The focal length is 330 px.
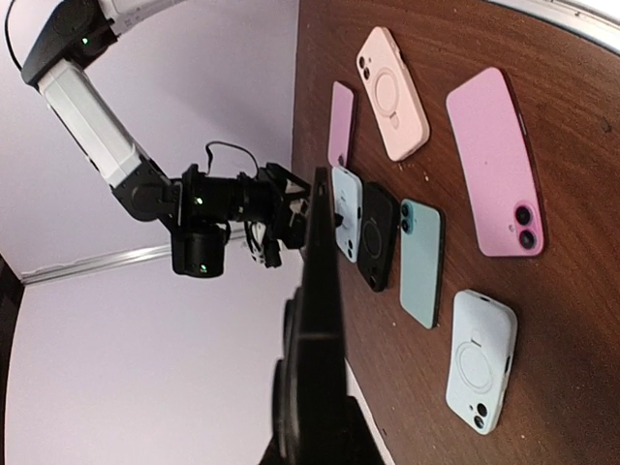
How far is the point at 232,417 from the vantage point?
2.083ft

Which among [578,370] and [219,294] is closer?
[578,370]

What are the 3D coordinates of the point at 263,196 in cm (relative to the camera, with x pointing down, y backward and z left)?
(-5.9, -41.1, 7.2)

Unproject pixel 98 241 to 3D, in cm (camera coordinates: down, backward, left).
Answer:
(-0.2, -83.8, 67.1)

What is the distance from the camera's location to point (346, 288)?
0.626 meters

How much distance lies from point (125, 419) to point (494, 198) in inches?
32.66

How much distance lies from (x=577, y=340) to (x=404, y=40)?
1.061ft

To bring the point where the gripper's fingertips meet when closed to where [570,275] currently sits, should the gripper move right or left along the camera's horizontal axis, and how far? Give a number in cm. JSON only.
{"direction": "right", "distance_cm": 17.5}

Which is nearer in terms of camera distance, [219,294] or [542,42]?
[542,42]

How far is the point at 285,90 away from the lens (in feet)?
2.408

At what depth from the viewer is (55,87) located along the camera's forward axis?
10.54 inches

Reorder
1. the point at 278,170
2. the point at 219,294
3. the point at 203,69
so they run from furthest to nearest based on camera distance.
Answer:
1. the point at 219,294
2. the point at 203,69
3. the point at 278,170

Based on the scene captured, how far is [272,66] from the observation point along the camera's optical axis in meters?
0.677

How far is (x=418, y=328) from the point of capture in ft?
1.302

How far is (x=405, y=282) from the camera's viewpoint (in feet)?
1.298

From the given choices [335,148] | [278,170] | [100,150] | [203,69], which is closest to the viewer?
[100,150]

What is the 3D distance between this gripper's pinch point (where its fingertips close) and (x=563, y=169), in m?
0.208

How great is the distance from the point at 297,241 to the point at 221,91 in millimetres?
480

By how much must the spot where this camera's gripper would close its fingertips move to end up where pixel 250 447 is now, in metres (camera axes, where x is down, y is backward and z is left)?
(0.383, -0.498, 0.147)

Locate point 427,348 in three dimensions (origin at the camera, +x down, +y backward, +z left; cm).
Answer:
(13.4, -38.2, -13.7)

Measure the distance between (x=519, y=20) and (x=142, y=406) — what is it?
904mm

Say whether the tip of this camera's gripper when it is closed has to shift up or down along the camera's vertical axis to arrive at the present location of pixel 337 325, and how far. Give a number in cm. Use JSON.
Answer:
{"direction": "up", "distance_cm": 3.5}

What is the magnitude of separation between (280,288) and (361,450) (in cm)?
83.0

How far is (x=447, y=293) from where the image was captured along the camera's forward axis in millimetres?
329

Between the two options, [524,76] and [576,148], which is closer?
[576,148]

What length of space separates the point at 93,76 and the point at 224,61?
11.75 inches

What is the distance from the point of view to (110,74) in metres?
0.544
